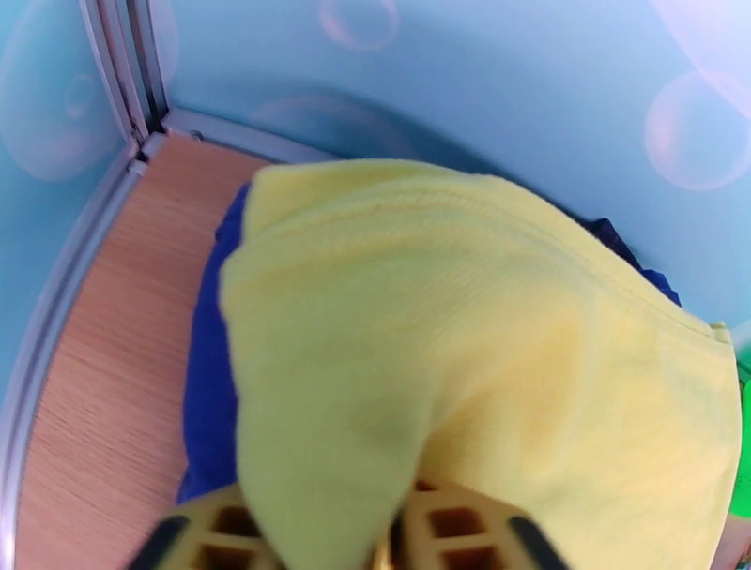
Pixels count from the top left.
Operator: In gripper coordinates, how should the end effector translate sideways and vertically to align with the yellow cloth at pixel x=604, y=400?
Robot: right by 11.7 cm, down by 3.2 cm
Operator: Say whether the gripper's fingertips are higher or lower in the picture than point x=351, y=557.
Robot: higher
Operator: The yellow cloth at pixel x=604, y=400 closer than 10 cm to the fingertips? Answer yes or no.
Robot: no
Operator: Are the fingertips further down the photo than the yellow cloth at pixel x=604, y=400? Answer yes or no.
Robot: yes
